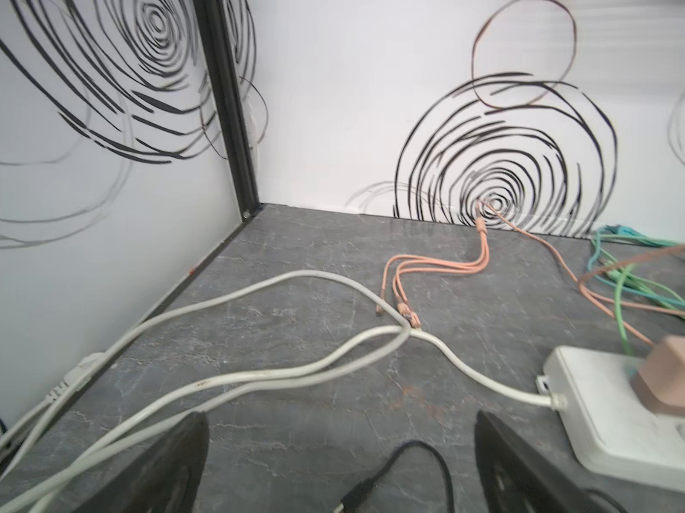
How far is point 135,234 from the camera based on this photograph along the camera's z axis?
34.2 centimetres

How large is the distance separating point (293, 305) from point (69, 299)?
0.713 ft

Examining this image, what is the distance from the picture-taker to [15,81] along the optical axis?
232mm

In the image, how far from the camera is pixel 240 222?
0.554 m

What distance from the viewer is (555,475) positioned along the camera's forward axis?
0.213ft

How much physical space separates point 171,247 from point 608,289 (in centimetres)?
55.3

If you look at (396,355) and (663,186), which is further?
(663,186)

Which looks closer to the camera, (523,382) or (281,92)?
(523,382)

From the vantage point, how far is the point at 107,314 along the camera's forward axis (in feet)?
1.039

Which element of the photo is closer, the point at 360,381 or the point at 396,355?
the point at 360,381

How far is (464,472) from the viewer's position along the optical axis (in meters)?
0.191

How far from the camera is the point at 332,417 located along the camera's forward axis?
22.0cm

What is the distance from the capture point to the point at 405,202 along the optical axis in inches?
19.95

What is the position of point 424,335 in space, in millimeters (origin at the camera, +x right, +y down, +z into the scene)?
(77, 70, 268)

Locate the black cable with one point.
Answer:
(359, 490)

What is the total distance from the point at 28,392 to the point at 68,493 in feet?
0.423

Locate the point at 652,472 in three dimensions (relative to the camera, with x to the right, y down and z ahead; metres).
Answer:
(0.190, 0.124, 0.174)

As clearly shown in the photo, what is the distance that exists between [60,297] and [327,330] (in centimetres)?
25.7
